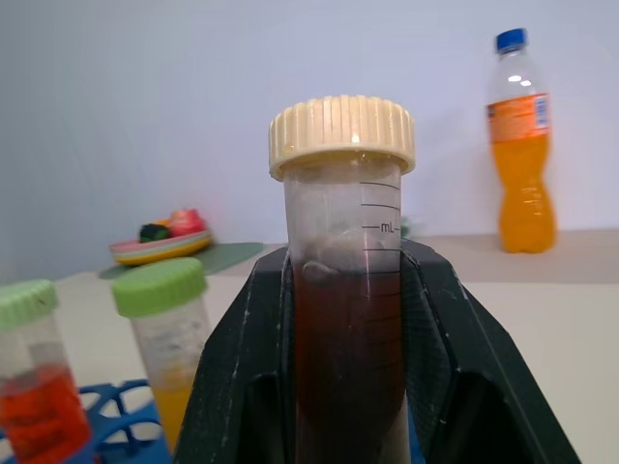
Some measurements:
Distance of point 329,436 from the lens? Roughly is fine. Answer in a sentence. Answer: It's about 3in away.
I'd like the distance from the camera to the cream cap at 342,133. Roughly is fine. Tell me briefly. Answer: Depth: 3in.
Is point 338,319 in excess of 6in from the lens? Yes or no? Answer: No.
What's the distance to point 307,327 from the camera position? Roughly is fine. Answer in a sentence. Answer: The depth is 3in.
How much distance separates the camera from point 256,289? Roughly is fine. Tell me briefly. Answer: 3in, roughly.
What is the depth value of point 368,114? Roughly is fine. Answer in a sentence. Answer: The depth is 3in.
